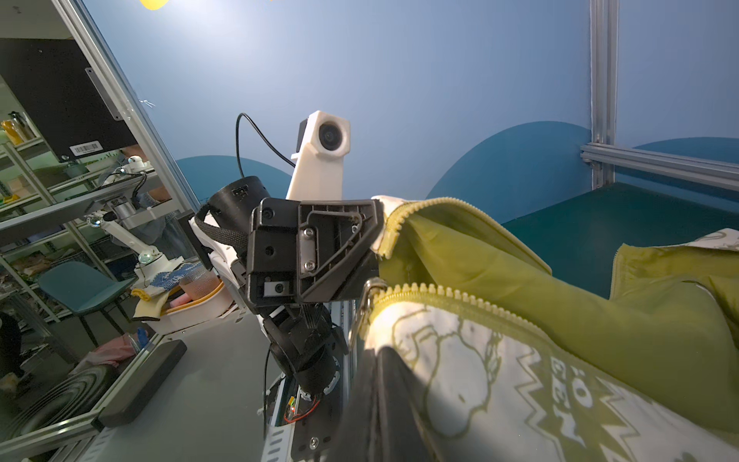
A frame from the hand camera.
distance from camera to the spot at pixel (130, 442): 45.4 centimeters
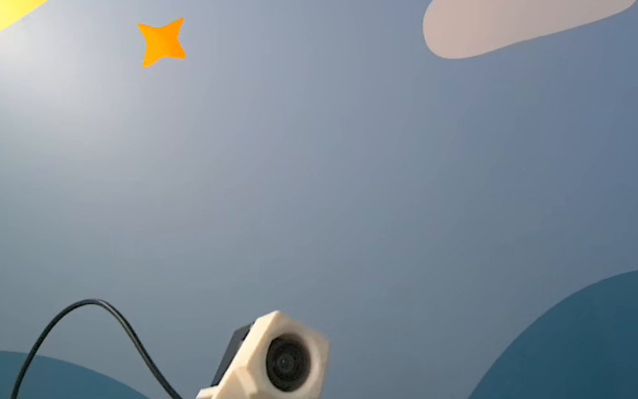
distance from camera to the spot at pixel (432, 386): 63.1 centimeters
